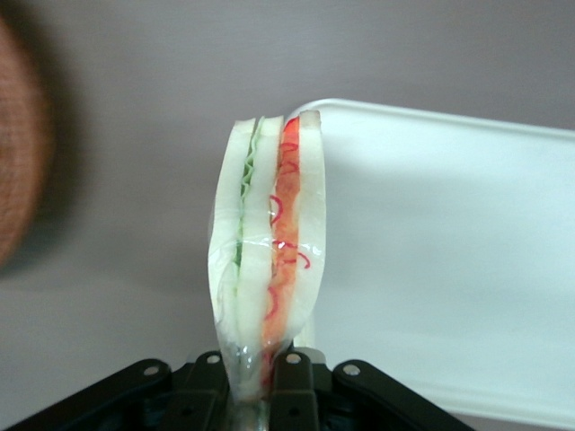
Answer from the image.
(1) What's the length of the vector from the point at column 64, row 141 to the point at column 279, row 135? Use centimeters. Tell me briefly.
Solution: About 20.5 cm.
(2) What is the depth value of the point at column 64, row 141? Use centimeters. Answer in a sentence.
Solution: It's roughly 28.1 cm from the lens.
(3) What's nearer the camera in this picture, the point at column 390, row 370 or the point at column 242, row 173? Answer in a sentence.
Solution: The point at column 242, row 173 is in front.
